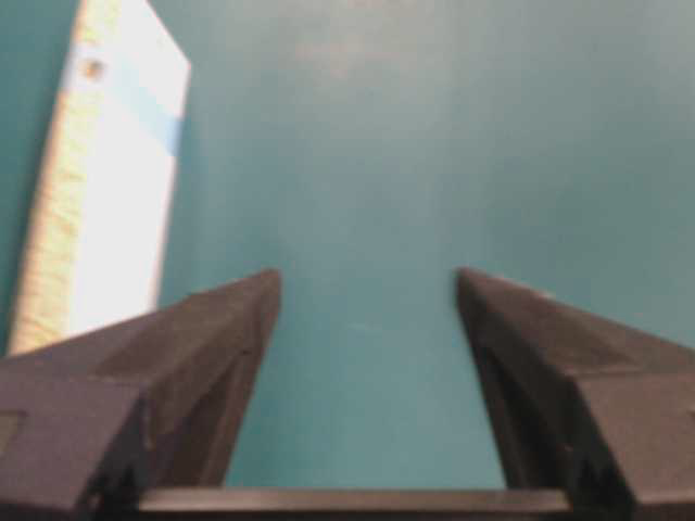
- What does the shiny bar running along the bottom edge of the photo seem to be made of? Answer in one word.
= Metal
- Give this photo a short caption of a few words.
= White board between gripper and teal surface
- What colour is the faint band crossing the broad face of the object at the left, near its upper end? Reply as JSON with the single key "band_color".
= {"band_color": "light blue"}
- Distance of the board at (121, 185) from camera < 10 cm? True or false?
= false
